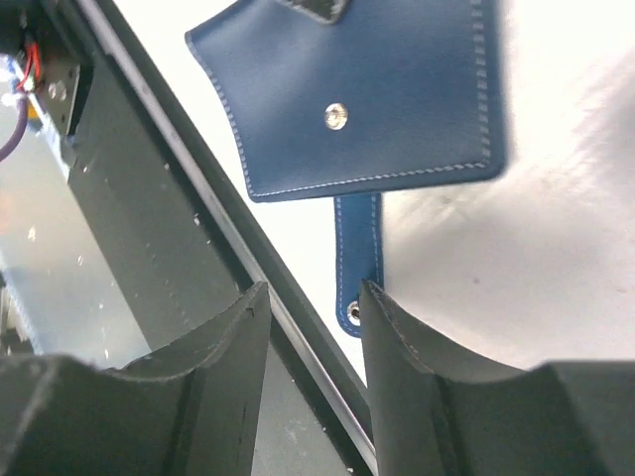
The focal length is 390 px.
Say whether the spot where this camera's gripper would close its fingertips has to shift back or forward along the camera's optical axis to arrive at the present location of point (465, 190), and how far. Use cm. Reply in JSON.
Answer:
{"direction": "back", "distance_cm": 2.3}

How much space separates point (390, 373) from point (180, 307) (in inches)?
7.65

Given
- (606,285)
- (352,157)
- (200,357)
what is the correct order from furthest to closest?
(352,157), (606,285), (200,357)

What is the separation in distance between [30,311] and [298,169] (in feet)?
1.769

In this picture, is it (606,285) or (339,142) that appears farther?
(339,142)

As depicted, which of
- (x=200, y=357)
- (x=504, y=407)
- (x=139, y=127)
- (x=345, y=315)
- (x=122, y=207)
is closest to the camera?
(x=504, y=407)

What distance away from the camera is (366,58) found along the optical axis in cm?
12.8

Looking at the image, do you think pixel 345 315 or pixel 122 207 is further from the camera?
pixel 122 207

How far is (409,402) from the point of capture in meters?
0.067

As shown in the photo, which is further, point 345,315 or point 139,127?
point 139,127

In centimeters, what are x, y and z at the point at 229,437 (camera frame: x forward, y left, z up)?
(7.7, 1.8, -4.0)

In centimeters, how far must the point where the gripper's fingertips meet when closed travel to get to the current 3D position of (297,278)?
3.5

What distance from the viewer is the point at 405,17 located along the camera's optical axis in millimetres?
117

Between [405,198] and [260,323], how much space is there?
66 millimetres

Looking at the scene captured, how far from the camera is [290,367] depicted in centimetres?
19.6

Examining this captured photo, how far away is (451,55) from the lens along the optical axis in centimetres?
11.4

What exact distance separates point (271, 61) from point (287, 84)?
11mm

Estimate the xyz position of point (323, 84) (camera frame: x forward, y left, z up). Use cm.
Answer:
(13.9, -0.2, 5.5)

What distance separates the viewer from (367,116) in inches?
5.30

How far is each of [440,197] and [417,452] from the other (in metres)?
0.085

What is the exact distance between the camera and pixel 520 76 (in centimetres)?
11.0

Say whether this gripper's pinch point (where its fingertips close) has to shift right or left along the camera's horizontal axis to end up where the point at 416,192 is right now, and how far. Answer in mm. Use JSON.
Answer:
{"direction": "right", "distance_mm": 35}

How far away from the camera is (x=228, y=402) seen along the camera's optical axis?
76 millimetres

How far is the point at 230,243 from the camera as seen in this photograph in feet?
0.703

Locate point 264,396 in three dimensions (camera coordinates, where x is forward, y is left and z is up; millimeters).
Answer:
(210, 30, -86)

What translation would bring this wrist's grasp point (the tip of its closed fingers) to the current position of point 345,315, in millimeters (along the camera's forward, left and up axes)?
(16, -13, -15)

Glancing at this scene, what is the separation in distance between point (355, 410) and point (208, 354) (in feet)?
0.404
